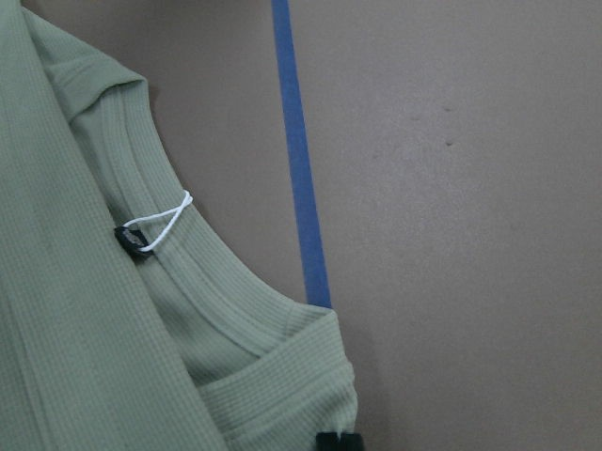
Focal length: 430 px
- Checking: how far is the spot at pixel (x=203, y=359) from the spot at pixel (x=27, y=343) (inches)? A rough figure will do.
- The distance is about 3 in.
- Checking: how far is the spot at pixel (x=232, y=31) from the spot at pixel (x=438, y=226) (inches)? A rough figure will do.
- The distance is about 6 in.
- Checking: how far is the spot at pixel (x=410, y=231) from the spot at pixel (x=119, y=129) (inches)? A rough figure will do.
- The distance is about 6 in.
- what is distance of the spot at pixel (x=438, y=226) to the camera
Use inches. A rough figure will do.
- Close to 8 in.
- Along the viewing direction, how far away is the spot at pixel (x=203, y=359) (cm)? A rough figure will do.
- 17 cm.
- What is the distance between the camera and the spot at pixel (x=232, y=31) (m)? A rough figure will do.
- About 0.25 m.
